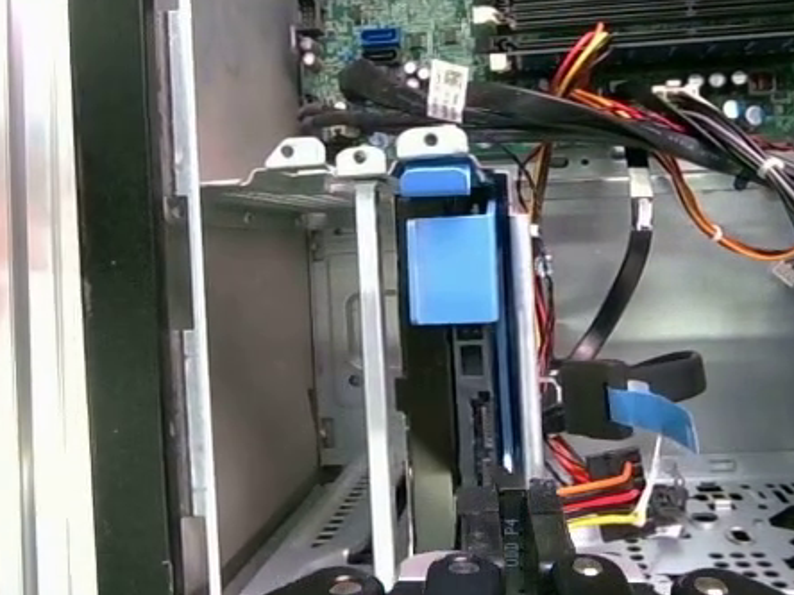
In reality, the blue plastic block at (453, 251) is 2.2 centimetres wide.
